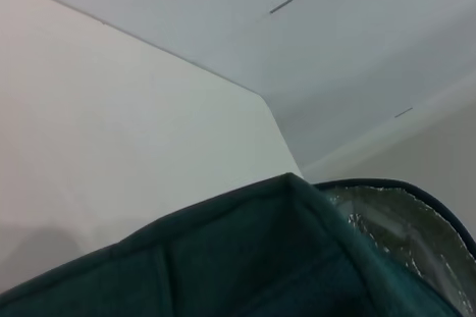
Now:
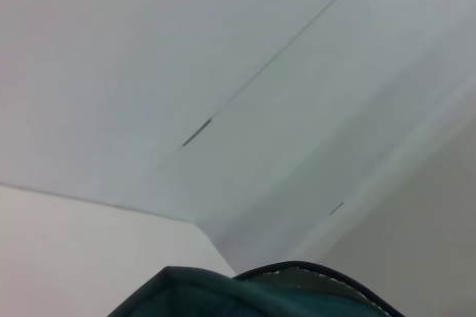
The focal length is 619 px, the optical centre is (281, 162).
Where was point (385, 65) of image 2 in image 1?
out of view
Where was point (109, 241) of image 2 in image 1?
[177, 95]
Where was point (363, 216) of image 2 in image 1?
[427, 127]
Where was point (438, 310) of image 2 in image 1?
out of view
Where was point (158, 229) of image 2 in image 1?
[225, 95]
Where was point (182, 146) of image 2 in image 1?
[270, 13]
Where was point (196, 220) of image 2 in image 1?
[263, 94]
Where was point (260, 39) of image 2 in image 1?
out of view
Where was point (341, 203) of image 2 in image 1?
[410, 109]
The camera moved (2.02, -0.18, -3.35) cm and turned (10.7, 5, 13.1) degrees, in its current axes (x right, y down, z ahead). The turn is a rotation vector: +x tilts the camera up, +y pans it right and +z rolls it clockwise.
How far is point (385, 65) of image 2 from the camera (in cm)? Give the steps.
In image 1: out of view, so can't triangulate
Estimated depth: about 88.4 cm
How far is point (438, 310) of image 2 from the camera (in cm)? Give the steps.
In image 1: out of view, so can't triangulate
Estimated depth: about 158.1 cm
